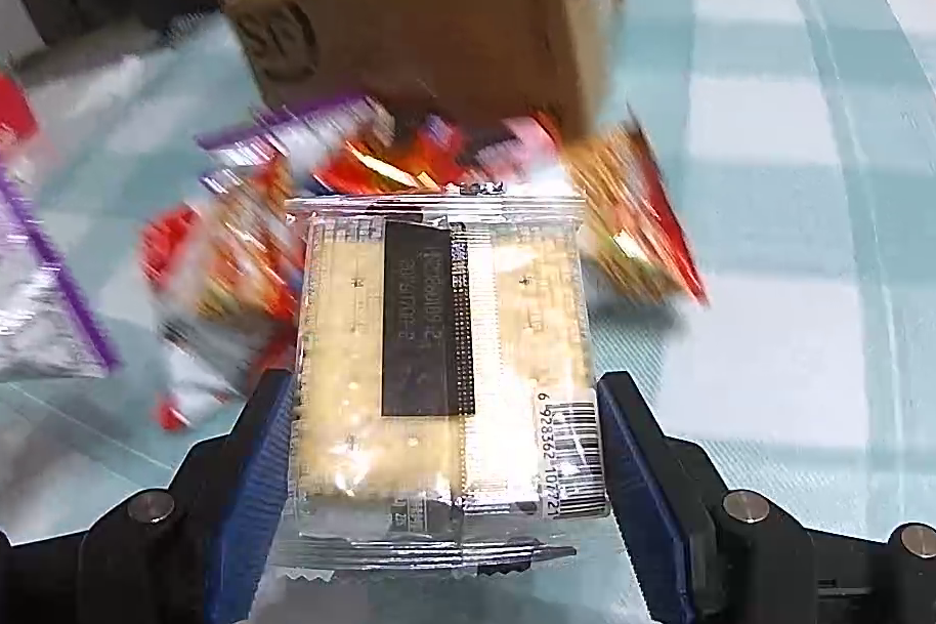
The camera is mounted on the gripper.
> Does the black label measure less than 0.7 centimetres from side to side? Return a boolean.
False
> Looking at this photo, what's the depth of the open brown cardboard box? A rough figure will do. Don't use digits.
Twenty-seven centimetres
> Which is farther from the spot the photo was taken from, the teal-and-white checked tablecloth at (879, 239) or the black label?
The teal-and-white checked tablecloth
